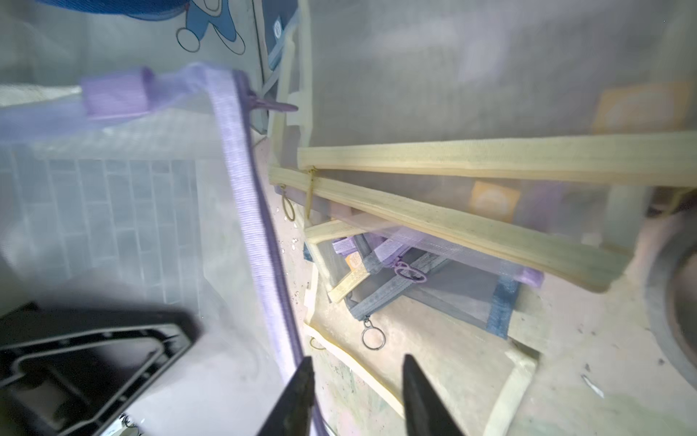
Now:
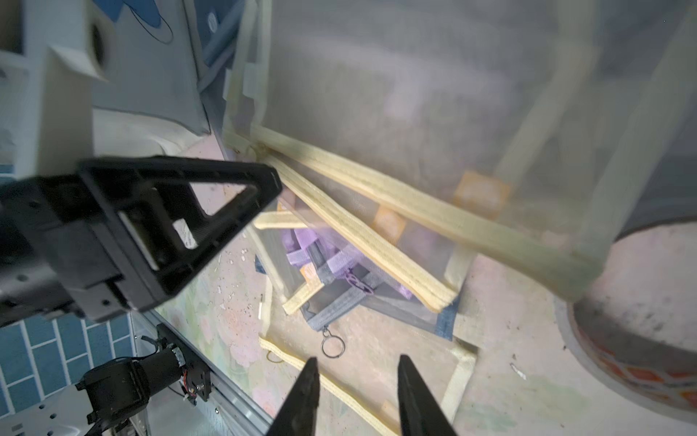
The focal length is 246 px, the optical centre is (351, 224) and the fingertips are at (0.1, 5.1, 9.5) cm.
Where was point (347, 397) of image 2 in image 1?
[387, 393]
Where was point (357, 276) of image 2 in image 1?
[407, 262]
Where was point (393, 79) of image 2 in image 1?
[461, 42]
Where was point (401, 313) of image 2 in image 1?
[448, 307]
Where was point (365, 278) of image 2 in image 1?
[415, 263]
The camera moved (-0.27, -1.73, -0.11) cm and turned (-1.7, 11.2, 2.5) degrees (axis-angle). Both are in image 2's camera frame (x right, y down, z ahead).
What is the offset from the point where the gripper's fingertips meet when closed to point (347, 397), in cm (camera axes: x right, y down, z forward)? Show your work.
Same point in image 1: (387, 393)
Lens distortion: small
Corrected for the turn = (387, 393) rotated by (1.7, -11.2, -2.5) degrees = (345, 380)
Parallax in y = 380 - 397 = -17 px
Pixels from centre = 380 - 224 = 156 px
Depth = (focal length * move down - pixels from centre * move ahead) / parallax = (246 * (-1.73) - 156 * (-0.11)) / (-17) = (-425.58 - (-17.16)) / (-17) = -408.42 / (-17) = 24.0 cm
Right of the camera ~ -0.3 cm
Down from the camera ~ 15.7 cm
Offset = (right, down, depth) - fingertips = (-0.3, 15.7, 24.0) - (0.1, 5.1, 9.5) = (-0.4, 10.6, 14.5) cm
If I closed now, would that point be between the fingertips? no
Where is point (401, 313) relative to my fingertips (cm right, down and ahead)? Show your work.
Same point in image 1: (448, 307)
Lens distortion: small
Corrected for the turn = (448, 307) rotated by (1.7, -11.2, -2.5) degrees = (398, 292)
Parallax in y = 292 - 313 = -21 px
Pixels from centre = 292 - 224 = 68 px
Depth = (focal length * move down - pixels from centre * move ahead) / parallax = (246 * (-1.73) - 68 * (-0.11)) / (-21) = (-425.58 - (-7.48)) / (-21) = -418.1 / (-21) = 19.9 cm
Right of the camera ~ 4.1 cm
Down from the camera ~ 6.8 cm
Offset = (right, down, depth) - fingertips = (4.1, 6.8, 19.9) - (0.1, 5.1, 9.5) = (4.0, 1.7, 10.4) cm
If I closed now, would that point be between the fingertips? no
